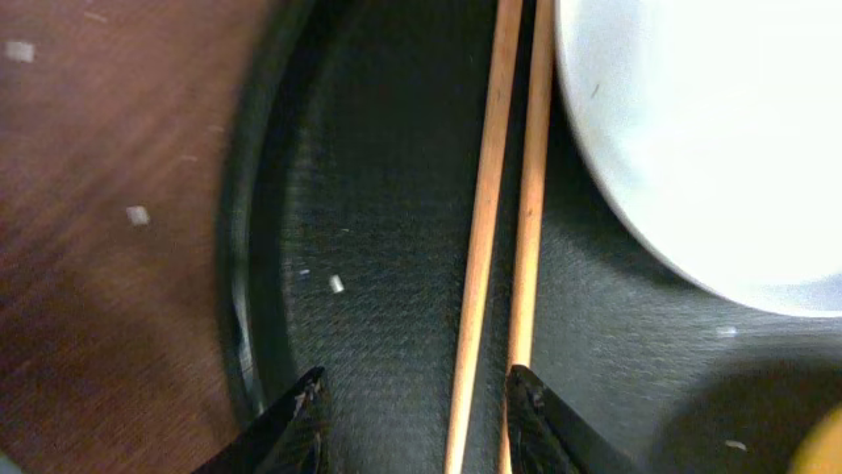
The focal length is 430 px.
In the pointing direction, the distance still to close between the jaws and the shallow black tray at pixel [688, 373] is 4.8 centimetres.
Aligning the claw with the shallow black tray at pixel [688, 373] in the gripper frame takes 9.9 centimetres right and 4.1 centimetres down.
